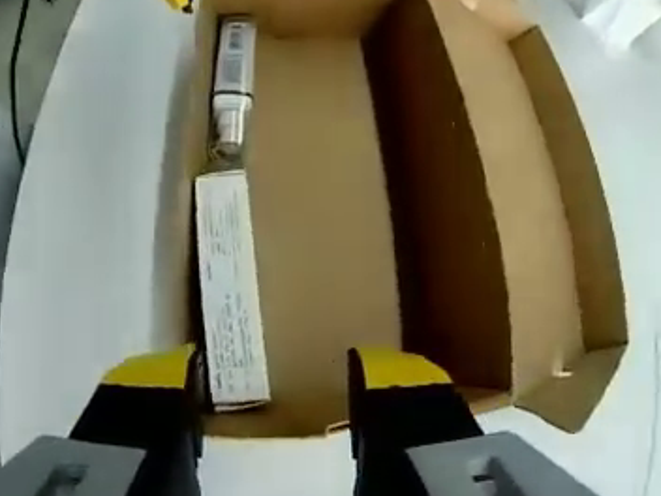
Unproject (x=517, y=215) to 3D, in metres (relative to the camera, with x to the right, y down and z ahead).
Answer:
(0.109, -0.015, 0.212)

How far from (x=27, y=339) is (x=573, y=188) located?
1.422ft

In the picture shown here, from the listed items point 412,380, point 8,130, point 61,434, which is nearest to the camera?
point 412,380

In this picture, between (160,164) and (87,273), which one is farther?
(160,164)

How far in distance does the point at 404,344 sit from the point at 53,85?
35.0cm

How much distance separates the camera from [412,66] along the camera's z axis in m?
0.26

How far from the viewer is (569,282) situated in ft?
0.87

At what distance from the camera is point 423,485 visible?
0.06m

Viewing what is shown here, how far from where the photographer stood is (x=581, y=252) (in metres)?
0.28

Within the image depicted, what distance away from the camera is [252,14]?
0.873 feet

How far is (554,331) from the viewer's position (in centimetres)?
22.0

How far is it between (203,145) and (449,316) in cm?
18.6

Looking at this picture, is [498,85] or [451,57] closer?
[451,57]

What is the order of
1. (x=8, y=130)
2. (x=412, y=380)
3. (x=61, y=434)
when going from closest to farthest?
(x=412, y=380), (x=61, y=434), (x=8, y=130)

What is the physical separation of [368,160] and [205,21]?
6.01 inches

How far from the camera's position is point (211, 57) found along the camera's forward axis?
0.822 feet

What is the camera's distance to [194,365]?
10.0 centimetres

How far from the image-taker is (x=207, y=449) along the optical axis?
0.22 metres

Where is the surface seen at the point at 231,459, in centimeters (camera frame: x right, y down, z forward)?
(-5.7, 13.8, 22.2)

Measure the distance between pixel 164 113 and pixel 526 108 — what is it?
0.30m

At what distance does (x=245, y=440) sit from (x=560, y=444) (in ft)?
0.86

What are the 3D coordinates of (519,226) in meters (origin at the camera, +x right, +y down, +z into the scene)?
(0.109, -0.008, 0.210)

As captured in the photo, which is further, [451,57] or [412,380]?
[451,57]
